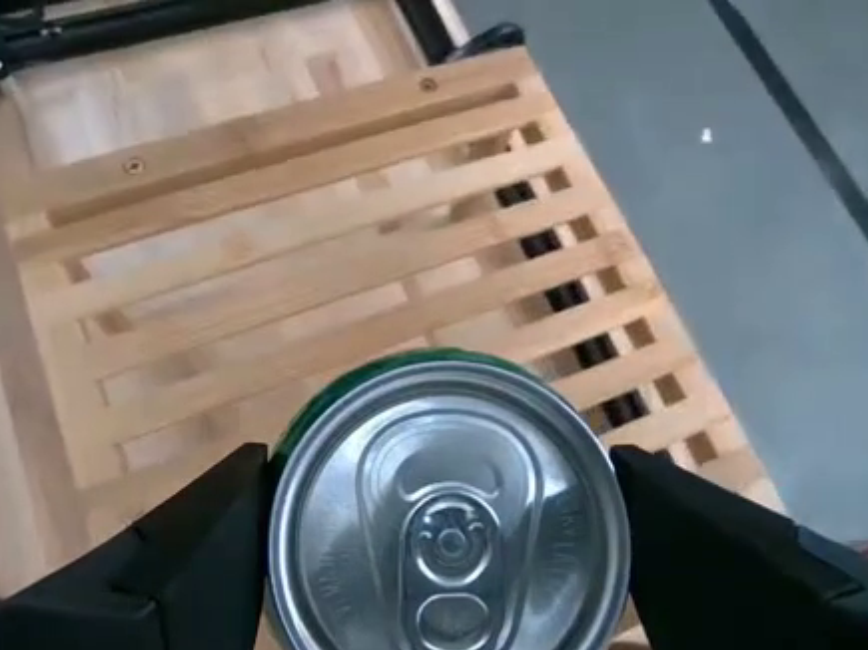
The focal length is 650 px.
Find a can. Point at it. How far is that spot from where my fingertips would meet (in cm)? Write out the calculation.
Where the fingertips would meet: pixel (458, 467), depth ≈ 10.9 cm
Can: pixel (451, 547), depth ≈ 9.5 cm
Ahead = object depth - fingertip depth = 9.5 - 10.9 = -1.4 cm
Right of the fingertips ≈ -0.2 cm
Down from the fingertips ≈ 0.9 cm
Distance = √(ahead² + right² + down²) = √((-1.4)² + (-0.2)² + 0.9²) = 1.7 cm
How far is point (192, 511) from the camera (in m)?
0.077
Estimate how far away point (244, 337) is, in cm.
26.1
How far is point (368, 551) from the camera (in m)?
0.094
